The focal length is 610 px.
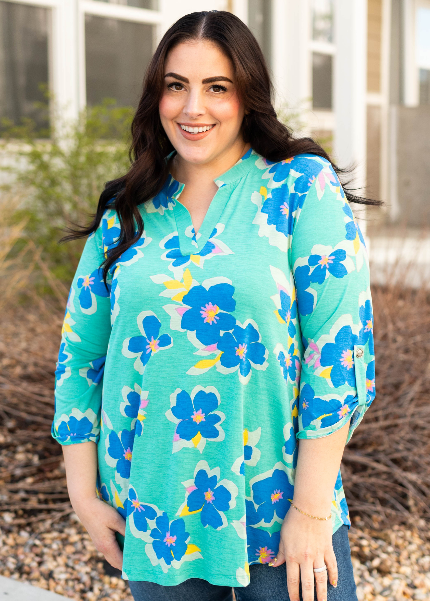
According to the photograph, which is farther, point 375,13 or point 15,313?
point 375,13

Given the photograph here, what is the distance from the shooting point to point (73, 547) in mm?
2627

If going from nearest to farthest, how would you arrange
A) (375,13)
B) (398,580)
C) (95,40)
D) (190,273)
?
(190,273), (398,580), (95,40), (375,13)

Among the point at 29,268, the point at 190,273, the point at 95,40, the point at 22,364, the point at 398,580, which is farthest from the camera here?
the point at 95,40

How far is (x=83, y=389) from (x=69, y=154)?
431 cm

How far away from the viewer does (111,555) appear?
1534 millimetres

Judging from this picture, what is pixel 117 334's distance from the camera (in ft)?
4.77

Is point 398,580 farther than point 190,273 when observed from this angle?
Yes

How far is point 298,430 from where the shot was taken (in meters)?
1.36

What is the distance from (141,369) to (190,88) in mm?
672

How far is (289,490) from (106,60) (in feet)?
18.8

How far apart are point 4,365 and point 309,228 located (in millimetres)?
3329

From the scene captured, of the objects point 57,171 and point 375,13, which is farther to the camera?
point 375,13

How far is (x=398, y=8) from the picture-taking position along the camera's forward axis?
959cm

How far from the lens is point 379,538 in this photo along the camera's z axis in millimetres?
2686

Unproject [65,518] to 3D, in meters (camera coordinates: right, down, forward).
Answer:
(-0.70, 1.02, 2.87)

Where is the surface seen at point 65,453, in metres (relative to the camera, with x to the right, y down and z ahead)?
(-0.39, 0.40, 1.59)

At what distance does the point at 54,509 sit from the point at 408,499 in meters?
1.68

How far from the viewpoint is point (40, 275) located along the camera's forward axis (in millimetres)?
5570

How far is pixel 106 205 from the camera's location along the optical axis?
5.29 ft

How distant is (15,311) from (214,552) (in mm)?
4436

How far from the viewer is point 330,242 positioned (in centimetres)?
129

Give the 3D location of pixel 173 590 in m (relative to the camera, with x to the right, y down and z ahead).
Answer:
(-0.10, 0.67, 1.42)
